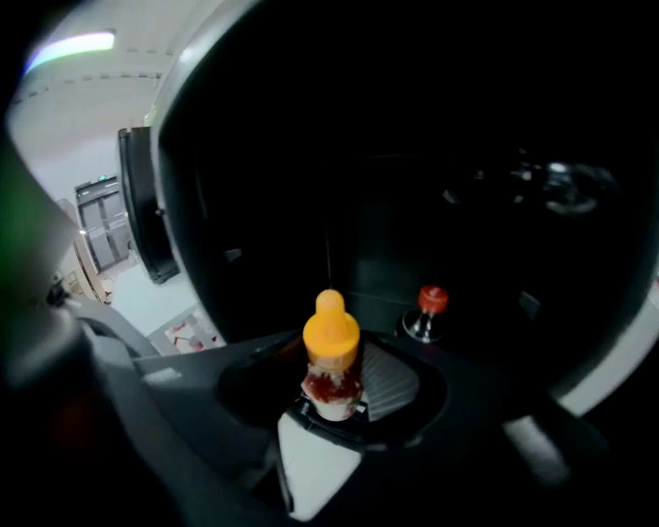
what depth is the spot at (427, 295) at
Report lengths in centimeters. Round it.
14
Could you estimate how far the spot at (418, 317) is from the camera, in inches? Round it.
6
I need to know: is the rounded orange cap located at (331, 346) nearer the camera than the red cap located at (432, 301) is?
yes
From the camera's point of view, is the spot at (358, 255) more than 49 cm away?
no
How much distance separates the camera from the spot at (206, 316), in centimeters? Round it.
16
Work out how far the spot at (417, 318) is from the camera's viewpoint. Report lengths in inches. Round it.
6
